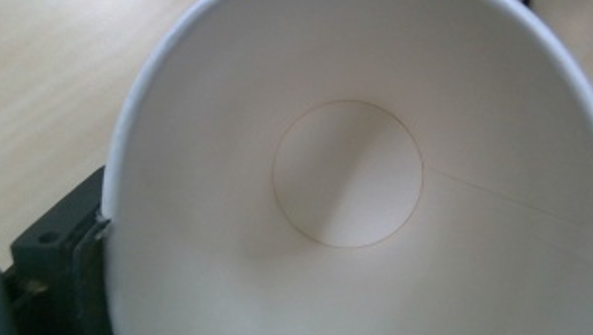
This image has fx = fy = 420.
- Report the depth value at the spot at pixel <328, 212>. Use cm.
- around 13.8 cm
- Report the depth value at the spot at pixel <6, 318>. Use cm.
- around 5.3 cm
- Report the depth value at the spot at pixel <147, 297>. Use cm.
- around 7.5 cm
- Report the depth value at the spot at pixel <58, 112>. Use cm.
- around 24.1 cm
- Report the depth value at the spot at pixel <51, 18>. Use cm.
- around 26.8 cm
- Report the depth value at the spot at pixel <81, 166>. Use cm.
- around 22.9 cm
